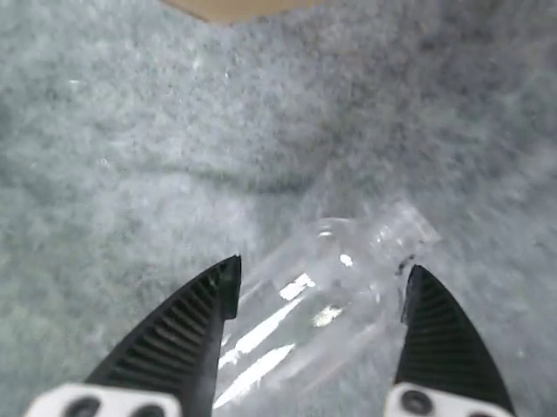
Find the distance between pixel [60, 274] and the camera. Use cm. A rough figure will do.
16 centimeters

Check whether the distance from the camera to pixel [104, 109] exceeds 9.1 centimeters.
Yes

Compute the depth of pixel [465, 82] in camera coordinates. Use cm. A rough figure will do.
12 centimeters

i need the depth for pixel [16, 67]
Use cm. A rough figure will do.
13 centimeters

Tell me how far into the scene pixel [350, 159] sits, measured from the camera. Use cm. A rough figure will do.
13 centimeters

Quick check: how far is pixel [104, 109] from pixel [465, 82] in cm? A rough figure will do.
12 centimeters

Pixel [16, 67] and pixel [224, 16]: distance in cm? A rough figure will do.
8 centimeters

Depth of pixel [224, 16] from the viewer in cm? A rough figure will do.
12 centimeters

